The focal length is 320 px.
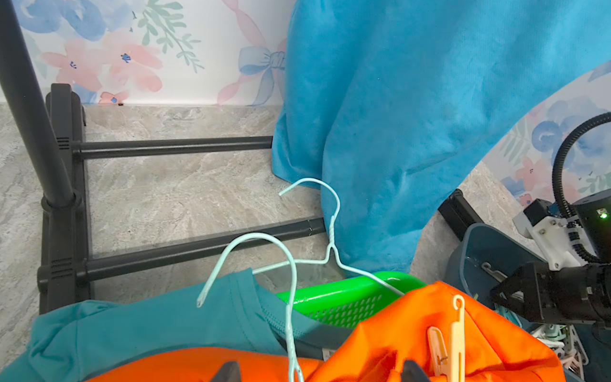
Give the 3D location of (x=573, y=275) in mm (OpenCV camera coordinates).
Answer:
(308, 90, 352)

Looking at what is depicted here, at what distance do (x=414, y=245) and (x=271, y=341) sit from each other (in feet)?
0.873

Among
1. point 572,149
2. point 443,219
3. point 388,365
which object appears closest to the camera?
point 388,365

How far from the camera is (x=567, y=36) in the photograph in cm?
24.1

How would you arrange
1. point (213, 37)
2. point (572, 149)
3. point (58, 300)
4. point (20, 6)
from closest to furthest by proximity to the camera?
point (58, 300)
point (20, 6)
point (213, 37)
point (572, 149)

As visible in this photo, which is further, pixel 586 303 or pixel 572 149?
pixel 572 149

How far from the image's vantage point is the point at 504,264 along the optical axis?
1.643 ft

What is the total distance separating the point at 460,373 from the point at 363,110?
0.924ft

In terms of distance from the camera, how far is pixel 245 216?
1.455ft

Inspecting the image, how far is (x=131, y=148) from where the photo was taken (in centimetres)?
42.1

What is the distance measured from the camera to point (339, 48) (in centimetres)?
40.7

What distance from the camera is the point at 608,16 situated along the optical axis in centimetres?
23.4

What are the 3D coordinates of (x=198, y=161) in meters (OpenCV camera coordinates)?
(-0.156, -0.040, 0.479)

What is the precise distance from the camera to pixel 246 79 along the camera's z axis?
0.590 m

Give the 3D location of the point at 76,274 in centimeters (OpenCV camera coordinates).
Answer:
(-20.6, 7.1, 30.2)

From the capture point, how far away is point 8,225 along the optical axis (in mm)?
346

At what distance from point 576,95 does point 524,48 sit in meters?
0.520

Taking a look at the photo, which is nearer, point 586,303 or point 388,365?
point 388,365

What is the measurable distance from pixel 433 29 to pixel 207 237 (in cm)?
33.4

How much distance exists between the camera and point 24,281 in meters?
0.319

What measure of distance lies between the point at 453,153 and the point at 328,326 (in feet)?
0.654

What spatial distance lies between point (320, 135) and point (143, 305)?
323mm
